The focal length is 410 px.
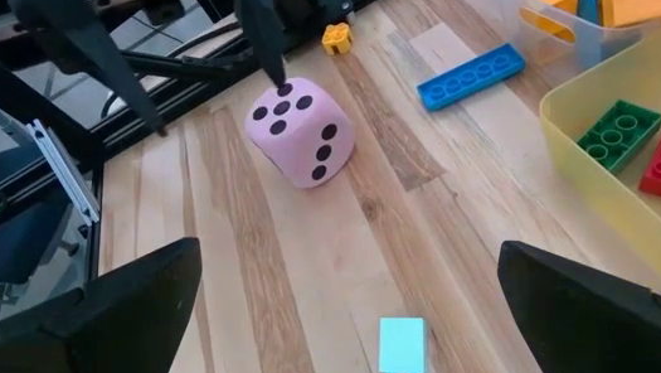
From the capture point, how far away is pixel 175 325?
9.0 cm

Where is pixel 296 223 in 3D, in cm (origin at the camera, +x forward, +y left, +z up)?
(40.5, 3.4, -3.7)

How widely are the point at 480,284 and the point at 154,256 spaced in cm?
27.5

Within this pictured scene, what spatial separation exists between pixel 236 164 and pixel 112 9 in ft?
0.922

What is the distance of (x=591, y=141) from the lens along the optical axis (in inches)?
12.68

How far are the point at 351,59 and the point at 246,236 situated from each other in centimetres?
24.7

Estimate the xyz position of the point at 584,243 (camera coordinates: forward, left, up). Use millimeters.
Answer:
(300, -183, -41)

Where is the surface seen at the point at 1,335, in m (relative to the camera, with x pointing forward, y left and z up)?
(0.055, 0.046, -0.021)

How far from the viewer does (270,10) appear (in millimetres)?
207

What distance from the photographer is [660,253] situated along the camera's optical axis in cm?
25.6

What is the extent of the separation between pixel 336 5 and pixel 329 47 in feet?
0.200

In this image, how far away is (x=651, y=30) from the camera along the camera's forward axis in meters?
0.284

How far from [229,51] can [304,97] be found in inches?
10.66

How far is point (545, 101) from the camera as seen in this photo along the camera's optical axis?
0.296 m

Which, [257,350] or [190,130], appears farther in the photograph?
[190,130]

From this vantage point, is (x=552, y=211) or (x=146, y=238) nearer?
(x=552, y=211)

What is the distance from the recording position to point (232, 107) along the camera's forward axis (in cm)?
54.1

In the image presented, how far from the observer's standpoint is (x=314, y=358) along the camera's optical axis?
0.329 meters

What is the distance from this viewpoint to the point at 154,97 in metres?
0.590

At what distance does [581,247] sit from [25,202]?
0.711 metres

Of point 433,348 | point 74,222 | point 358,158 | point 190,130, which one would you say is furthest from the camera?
point 74,222

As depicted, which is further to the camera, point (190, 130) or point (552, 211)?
point (190, 130)

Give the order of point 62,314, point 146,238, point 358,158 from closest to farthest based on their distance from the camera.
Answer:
point 62,314
point 358,158
point 146,238
